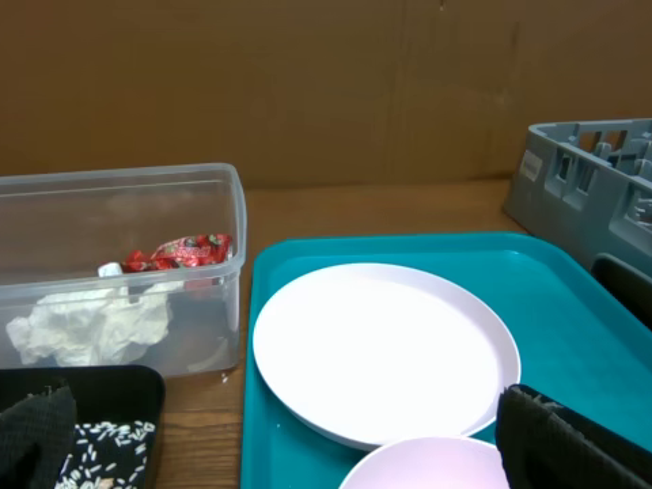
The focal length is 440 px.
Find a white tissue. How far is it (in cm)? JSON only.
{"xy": [86, 328], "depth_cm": 27.9}
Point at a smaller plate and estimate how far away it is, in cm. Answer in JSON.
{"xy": [387, 355], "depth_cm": 32.9}
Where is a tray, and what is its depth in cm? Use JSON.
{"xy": [599, 364], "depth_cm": 32.2}
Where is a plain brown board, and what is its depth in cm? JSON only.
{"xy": [336, 93], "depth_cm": 55.9}
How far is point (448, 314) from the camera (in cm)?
36.0
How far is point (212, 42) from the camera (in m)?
0.523
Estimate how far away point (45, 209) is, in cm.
41.4
